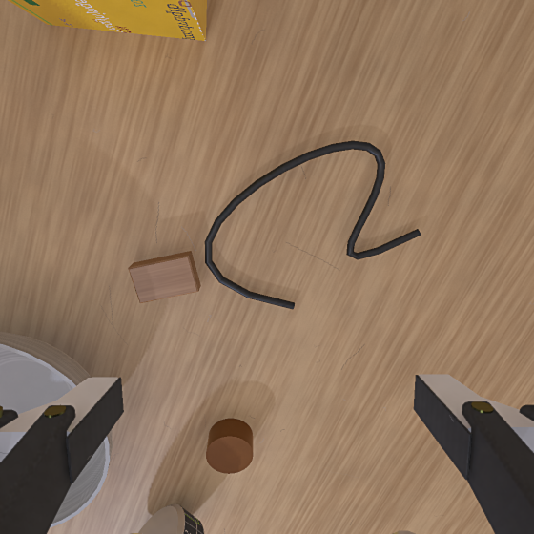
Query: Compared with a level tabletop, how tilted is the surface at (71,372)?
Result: 76°
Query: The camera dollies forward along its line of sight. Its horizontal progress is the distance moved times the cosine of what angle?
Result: 72°
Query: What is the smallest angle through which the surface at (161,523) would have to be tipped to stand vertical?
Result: 0°
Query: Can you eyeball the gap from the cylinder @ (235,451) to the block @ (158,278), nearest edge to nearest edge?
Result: 13.7 cm
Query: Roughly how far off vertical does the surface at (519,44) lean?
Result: 90°
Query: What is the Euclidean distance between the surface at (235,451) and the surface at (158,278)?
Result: 17.4 cm
